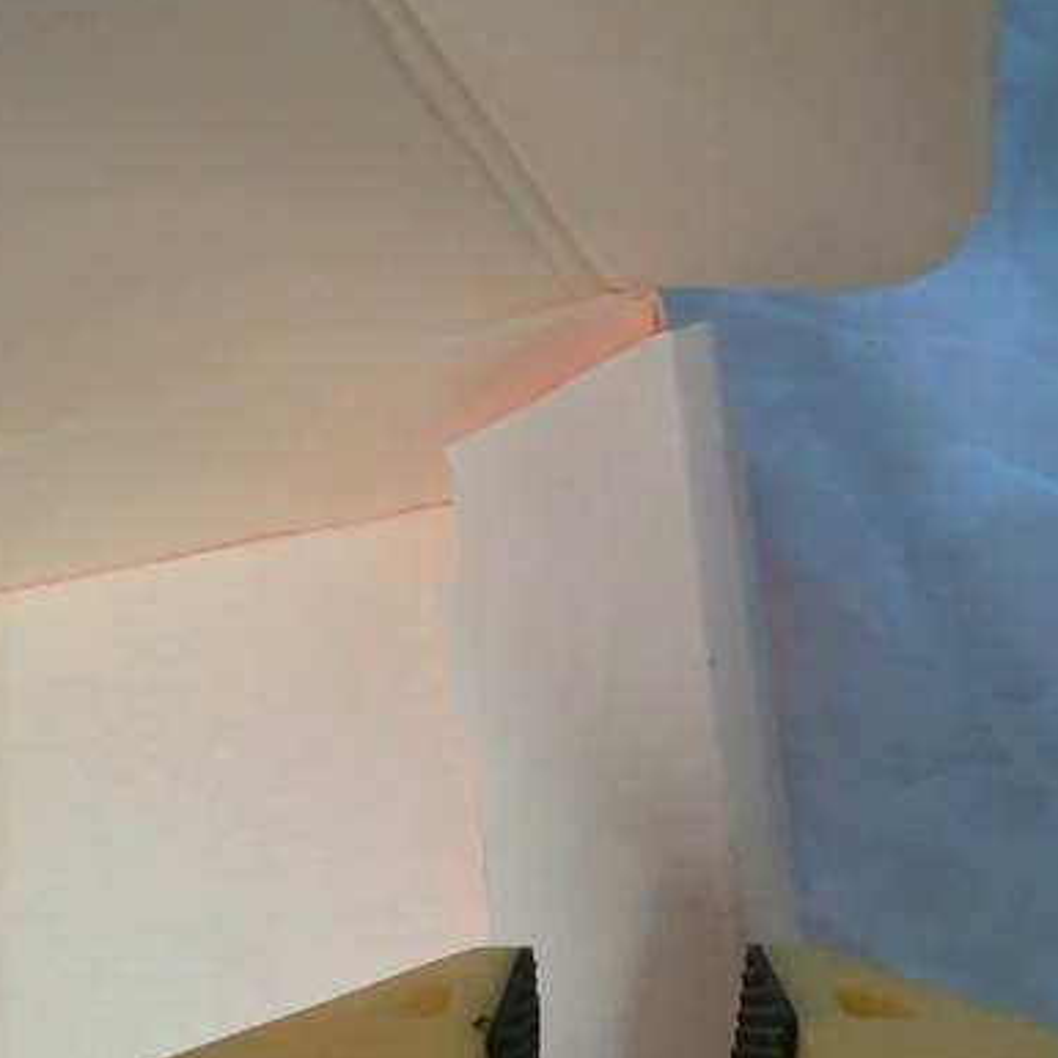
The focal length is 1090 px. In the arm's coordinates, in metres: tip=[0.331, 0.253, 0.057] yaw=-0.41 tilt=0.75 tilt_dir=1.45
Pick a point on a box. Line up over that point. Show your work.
Box: pixel (589, 751)
Going straight down, the gripper lands at: (671, 992)
Offset right in the image ~ -0.009 m
Offset up in the image ~ 0.022 m
Image right, in the arm's axes = (cos(yaw), sin(yaw)) = (cos(-0.41), sin(-0.41)) = (0.917, -0.399)
Image up, in the arm's axes = (-sin(yaw), cos(yaw)) = (0.399, 0.917)
Move = offset right * image right + offset up * image up = -0.009 * (0.917, -0.399) + 0.022 * (0.399, 0.917) = (0.001, 0.024) m
Target = tip + move = (0.331, 0.253) + (0.001, 0.024) = (0.332, 0.277) m
Length of the move = sqrt(0.001**2 + 0.024**2) = 0.024 m
Lined up before moving (within 0.02 m)? 0.024 >= 0.02, so no
